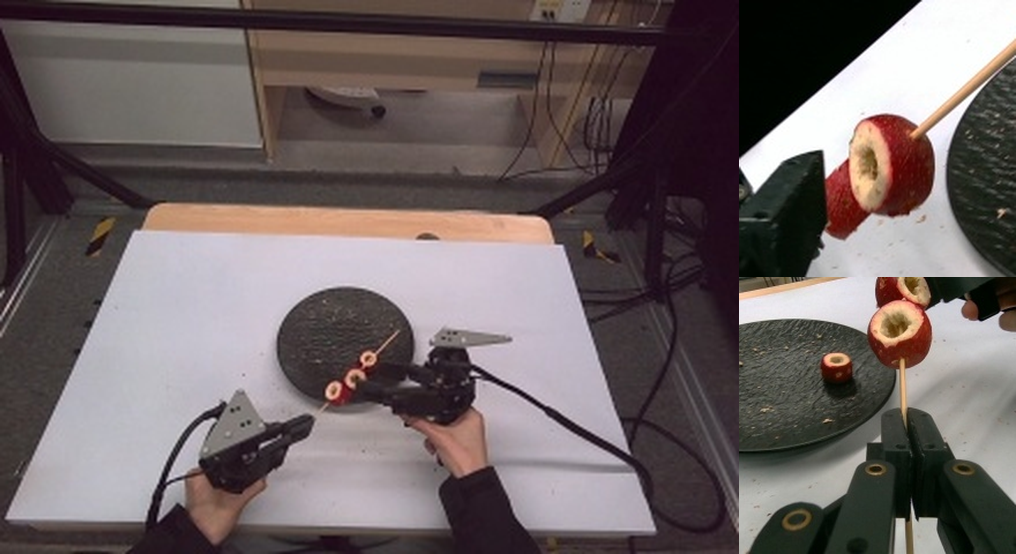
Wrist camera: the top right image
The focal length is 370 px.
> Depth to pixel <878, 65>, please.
Roughly 19.3 in
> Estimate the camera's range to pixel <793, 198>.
Roughly 3.1 in
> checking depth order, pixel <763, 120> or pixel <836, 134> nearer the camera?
Pixel <836, 134>
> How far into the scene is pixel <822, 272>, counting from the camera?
Roughly 10.4 in
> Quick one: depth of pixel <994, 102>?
Roughly 9.9 in
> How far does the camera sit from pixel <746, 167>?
Roughly 20.2 in
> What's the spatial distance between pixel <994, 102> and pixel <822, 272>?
Roughly 6.8 in
